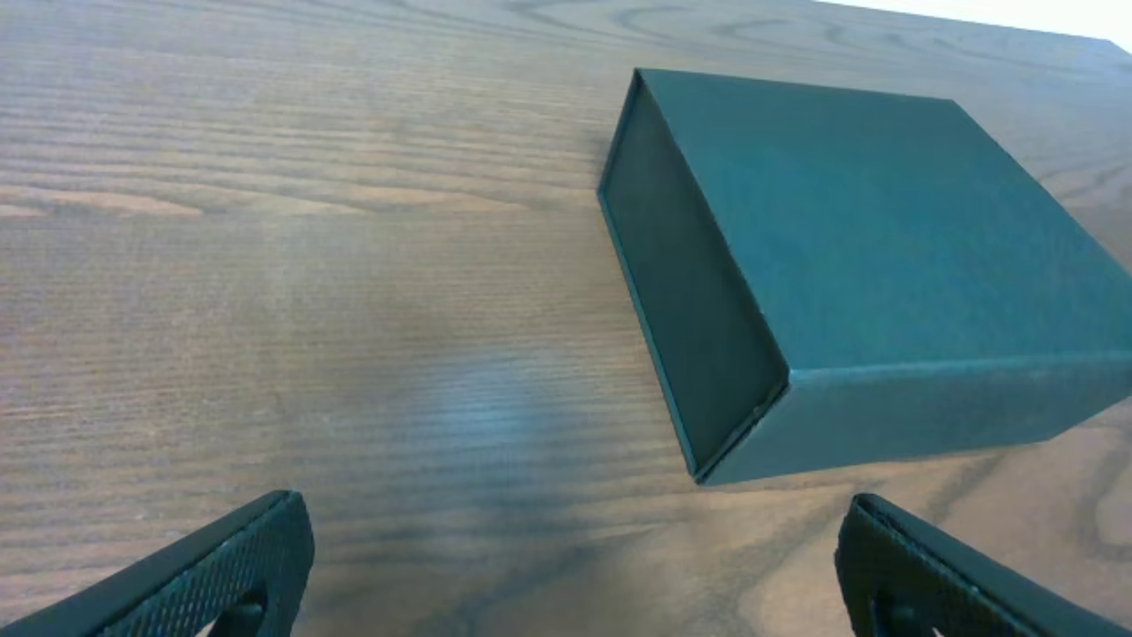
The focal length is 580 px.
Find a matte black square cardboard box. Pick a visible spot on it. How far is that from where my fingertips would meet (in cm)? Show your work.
Where the fingertips would meet: at (564, 522), depth ≈ 9.5 cm
Matte black square cardboard box: at (881, 299), depth ≈ 20.9 cm
Ahead = object depth - fingertip depth = 20.9 - 9.5 = 11.4 cm
Right of the fingertips ≈ 11.5 cm
Down from the fingertips ≈ -4.1 cm
Total distance = √(ahead² + right² + down²) = √(11.4² + 11.5² + (-4.1)²) = 16.7 cm
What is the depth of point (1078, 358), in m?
0.22
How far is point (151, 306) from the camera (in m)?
0.23
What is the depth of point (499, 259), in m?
0.29
